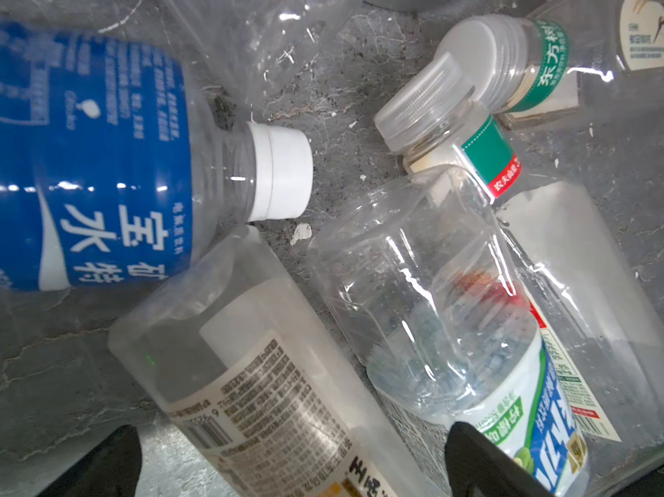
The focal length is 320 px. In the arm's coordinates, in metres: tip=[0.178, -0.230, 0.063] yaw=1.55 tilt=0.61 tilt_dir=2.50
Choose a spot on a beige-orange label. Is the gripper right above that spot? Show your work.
Beige-orange label: at (273, 399)
Going straight down, the gripper lands at: (292, 450)
Error right in the image ≈ -0.006 m
Error up in the image ≈ 0.016 m
Image right, in the arm's axes = (cos(yaw), sin(yaw)) = (cos(1.55), sin(1.55)) = (0.021, 1.000)
Image up, in the arm's axes = (-sin(yaw), cos(yaw)) = (-1.000, 0.021)
Move = error right × image right + error up × image up = -0.006 × (0.021, 1.000) + 0.016 × (-1.000, 0.021) = (-0.016, -0.006) m
New position = tip + move = (0.178, -0.230) + (-0.016, -0.006) = (0.162, -0.236) m
Length of the move = √((-0.016)² + (-0.006)²) = 0.017 m
Lined up (within 0.02 m)? 0.017 < 0.02, so yes
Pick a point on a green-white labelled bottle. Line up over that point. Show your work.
Green-white labelled bottle: at (479, 341)
Going straight down, the gripper lands at: (292, 450)
Error right in the image ≈ 0.070 m
Error up in the image ≈ 0.025 m
Image right, in the arm's axes = (cos(yaw), sin(yaw)) = (cos(1.55), sin(1.55)) = (0.021, 1.000)
Image up, in the arm's axes = (-sin(yaw), cos(yaw)) = (-1.000, 0.021)
Move = error right × image right + error up × image up = 0.070 × (0.021, 1.000) + 0.025 × (-1.000, 0.021) = (-0.024, 0.071) m
New position = tip + move = (0.178, -0.230) + (-0.024, 0.071) = (0.154, -0.159) m
Length of the move = √((-0.024)² + 0.071²) = 0.075 m
Lined up before moving (within 0.02 m)? 0.075 ≥ 0.02, so no
